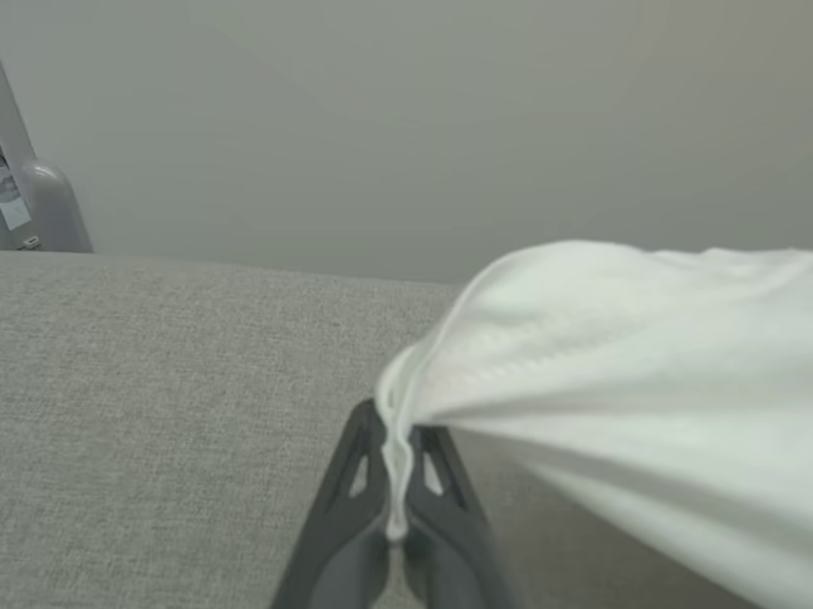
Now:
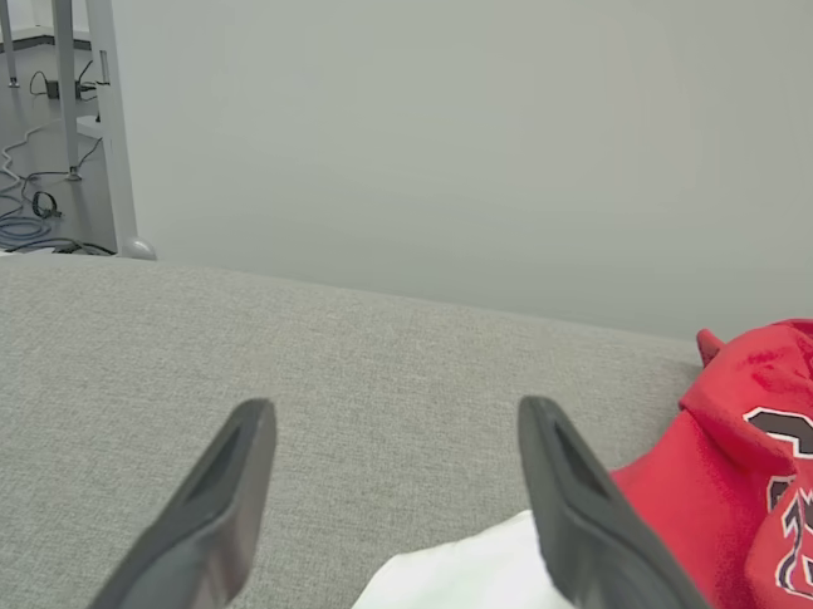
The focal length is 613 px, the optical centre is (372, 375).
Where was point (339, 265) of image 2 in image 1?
[353, 194]
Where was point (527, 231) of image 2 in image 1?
[660, 134]
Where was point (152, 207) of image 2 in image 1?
[52, 117]
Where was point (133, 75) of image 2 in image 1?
out of view
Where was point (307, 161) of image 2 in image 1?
[291, 27]
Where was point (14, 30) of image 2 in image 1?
out of view
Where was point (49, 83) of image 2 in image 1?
out of view
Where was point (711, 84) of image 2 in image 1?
out of view
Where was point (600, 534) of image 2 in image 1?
on the gripper
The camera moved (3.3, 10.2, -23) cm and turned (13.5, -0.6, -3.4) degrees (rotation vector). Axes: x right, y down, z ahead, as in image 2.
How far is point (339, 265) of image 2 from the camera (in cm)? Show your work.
Same point in image 1: (353, 194)
Lens distortion: small
Without the rotation = (353, 194) rotated by (-13.5, 0.6, 3.4) degrees = (366, 343)
Shift in y = 343 − 265 = 78 px
Pixels from centre = 343 − 375 = -32 px
Depth = (focal length × move down − pixels from centre × move ahead) / shift = (613 × 10.2 − (-32) × (-23)) / 78 = (6252.6 − 736) / 78 = 5516.6 / 78 = 70.7 cm
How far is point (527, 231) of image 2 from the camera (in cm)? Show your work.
Same point in image 1: (660, 134)
Lens distortion: small
Without the rotation = (660, 134) rotated by (-13.5, 0.6, 3.4) degrees = (660, 305)
Shift in x = 660 − 527 = 133 px
Pixels from centre = 660 − 372 = 288 px
Depth = (focal length × move right − pixels from centre × move ahead) / shift = (613 × 3.3 − 288 × (-23)) / 133 = (2022.9 − (-6624)) / 133 = 8646.9 / 133 = 65.0 cm
